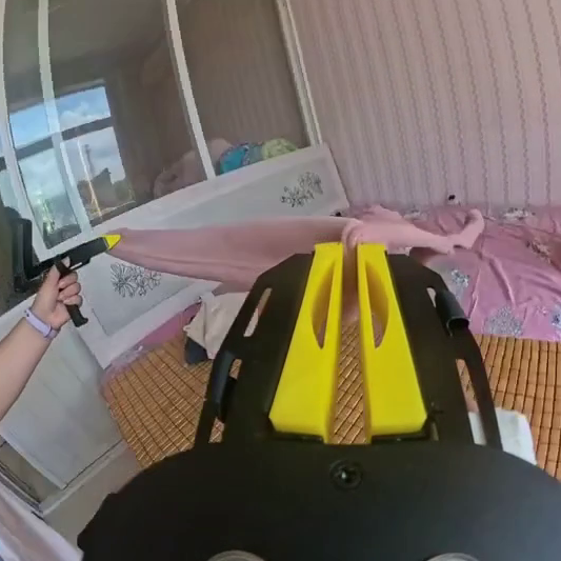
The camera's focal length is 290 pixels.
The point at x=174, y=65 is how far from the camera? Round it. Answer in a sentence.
The point at x=174, y=65 lies at roughly 123 cm from the camera.

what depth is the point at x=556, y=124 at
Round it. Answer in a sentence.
From the viewpoint of this photo, the point at x=556, y=124 is 90 cm away.

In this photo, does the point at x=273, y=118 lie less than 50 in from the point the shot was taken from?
no

